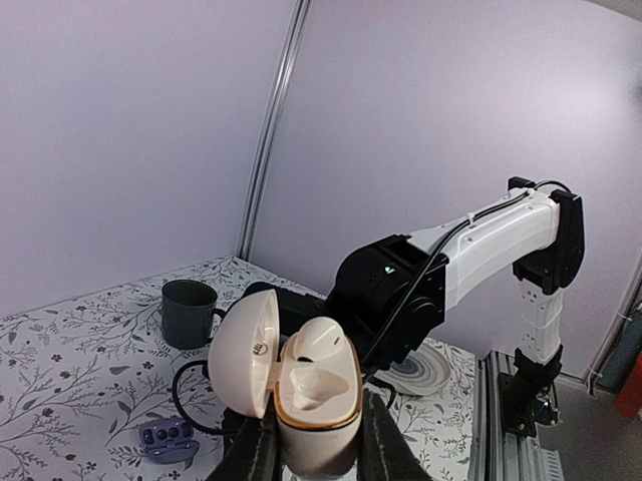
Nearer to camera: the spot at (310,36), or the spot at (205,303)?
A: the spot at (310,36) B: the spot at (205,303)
B
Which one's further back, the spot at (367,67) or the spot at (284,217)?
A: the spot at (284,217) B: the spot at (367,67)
A
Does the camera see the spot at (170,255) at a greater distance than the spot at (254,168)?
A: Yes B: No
B
